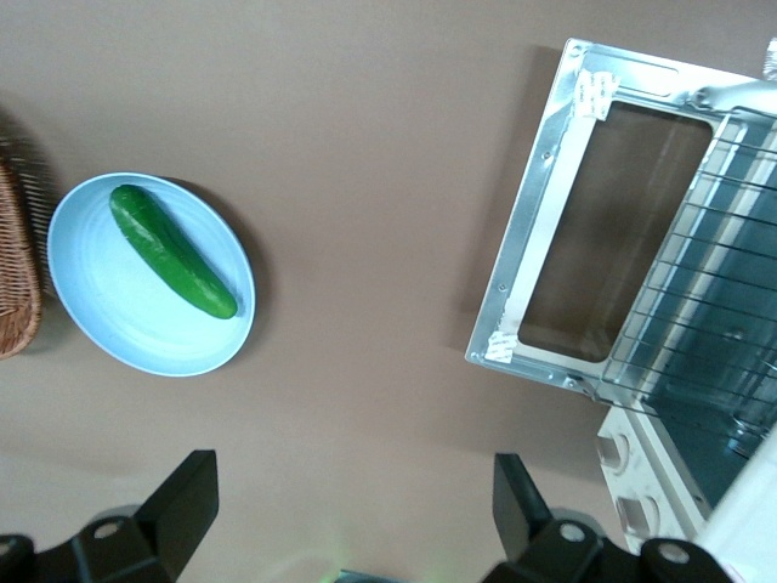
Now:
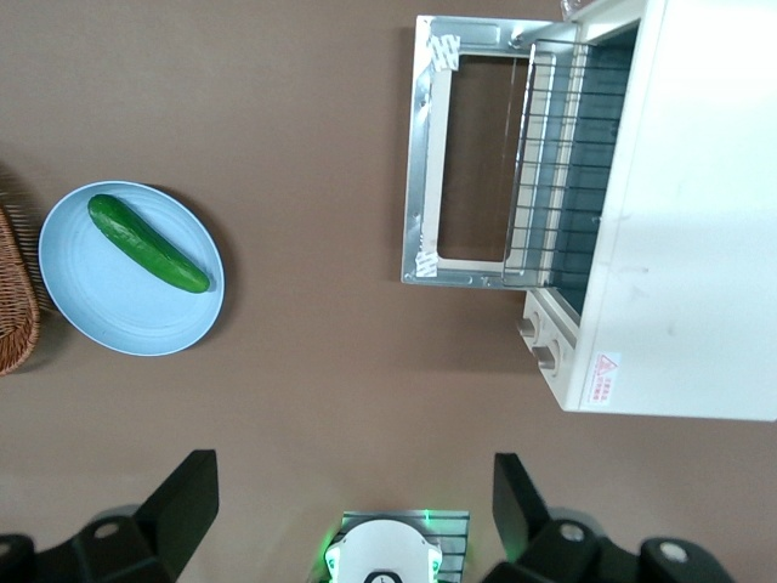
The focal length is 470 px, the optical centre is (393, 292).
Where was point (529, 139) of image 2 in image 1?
[676, 234]
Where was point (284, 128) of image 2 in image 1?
[361, 146]
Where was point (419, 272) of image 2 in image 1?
[490, 354]
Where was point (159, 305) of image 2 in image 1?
[176, 318]
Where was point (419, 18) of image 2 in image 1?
[570, 42]
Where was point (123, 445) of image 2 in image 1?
[116, 449]
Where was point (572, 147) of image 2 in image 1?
[727, 254]
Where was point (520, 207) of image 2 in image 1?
[636, 312]
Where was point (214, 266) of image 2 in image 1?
[245, 291]
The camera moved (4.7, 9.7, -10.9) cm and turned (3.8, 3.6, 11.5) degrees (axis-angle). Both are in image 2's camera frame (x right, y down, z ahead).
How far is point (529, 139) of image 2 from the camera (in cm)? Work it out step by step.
Match in image 1: (676, 234)
Lens distortion: small
With the camera's turn undone = (676, 234) rotated by (-3.8, -3.6, -11.5) degrees = (622, 217)
Parallax in x = 622 - 529 = 93 px
Pixels from centre = 622 - 393 = 229 px
Depth = (focal length · move right - pixels from centre · move ahead) / parallax = (470 · 4.7 - 229 · (-10.9)) / 93 = (2209 - (-2496.1)) / 93 = 4705.1 / 93 = 50.6 cm
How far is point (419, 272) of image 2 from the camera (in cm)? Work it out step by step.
Match in image 1: (490, 354)
Lens distortion: small
With the camera's turn undone = (490, 354) rotated by (-3.8, -3.6, -11.5) degrees = (474, 367)
Parallax in y = 367 - 272 = 95 px
Pixels from centre = 367 - 292 = 75 px
Depth = (focal length · move down - pixels from centre · move ahead) / parallax = (470 · 9.7 - 75 · (-10.9)) / 95 = (4559 - (-817.5)) / 95 = 5376.5 / 95 = 56.6 cm
